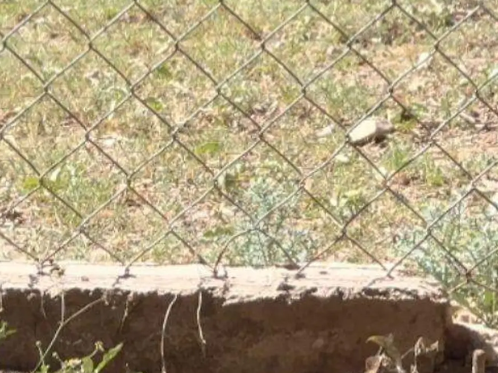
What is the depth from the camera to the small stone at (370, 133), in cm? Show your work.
Edges: (347, 137), (391, 125)
Physical size across the line of sight ≈ 19.0 cm
Size in pixels = √((391 - 347)² + (137 - 125)²) = 46 px
Focal length ≈ 3400 px
Distance from the camera = focal length × physical size / size in pixels = 3400 × 19.0 / 46 = 1404.3 cm
